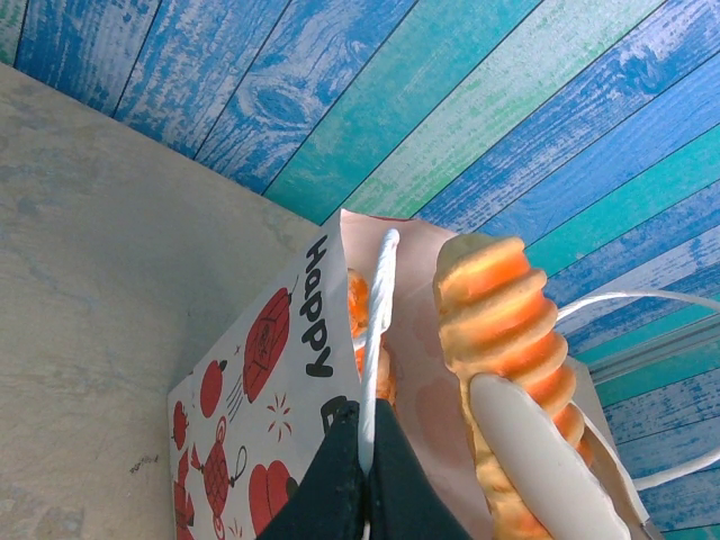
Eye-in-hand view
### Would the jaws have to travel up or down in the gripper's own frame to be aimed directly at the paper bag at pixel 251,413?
It's down in the gripper's frame.

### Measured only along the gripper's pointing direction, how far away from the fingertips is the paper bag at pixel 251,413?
About 9.6 centimetres, forward only.

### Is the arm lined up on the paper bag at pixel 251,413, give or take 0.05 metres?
No

